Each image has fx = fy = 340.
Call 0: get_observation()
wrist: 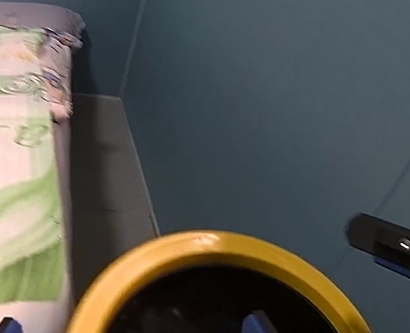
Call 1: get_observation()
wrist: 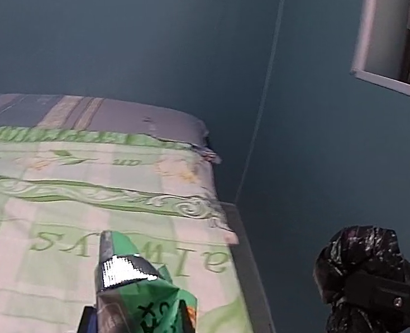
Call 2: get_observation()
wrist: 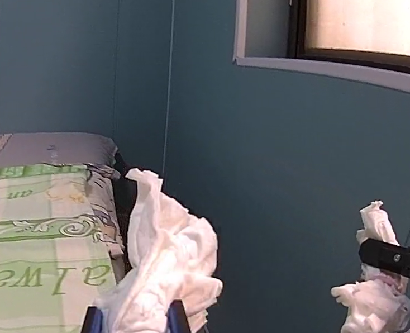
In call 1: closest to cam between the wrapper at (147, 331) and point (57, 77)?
the wrapper at (147, 331)
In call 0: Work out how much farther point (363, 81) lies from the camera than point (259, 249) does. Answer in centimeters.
around 10.9 cm
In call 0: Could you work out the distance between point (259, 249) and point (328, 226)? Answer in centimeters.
around 18.9 cm
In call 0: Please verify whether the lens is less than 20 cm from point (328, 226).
no
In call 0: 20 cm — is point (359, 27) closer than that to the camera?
no
